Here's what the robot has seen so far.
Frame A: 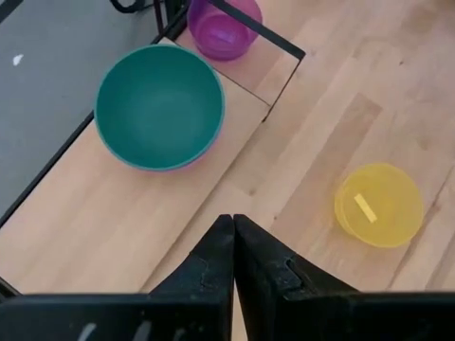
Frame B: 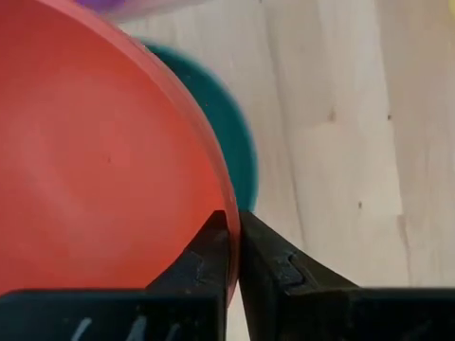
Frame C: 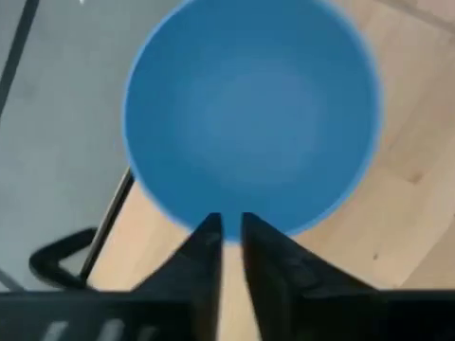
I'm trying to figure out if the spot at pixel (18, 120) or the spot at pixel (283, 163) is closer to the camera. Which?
The spot at pixel (283, 163)
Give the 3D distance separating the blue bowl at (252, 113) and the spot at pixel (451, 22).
0.217 m
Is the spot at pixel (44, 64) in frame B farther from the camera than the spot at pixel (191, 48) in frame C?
No
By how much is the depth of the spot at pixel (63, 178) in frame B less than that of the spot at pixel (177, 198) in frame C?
0.076 m
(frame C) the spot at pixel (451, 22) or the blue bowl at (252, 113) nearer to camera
The blue bowl at (252, 113)
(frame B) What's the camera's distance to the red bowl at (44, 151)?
0.133 m
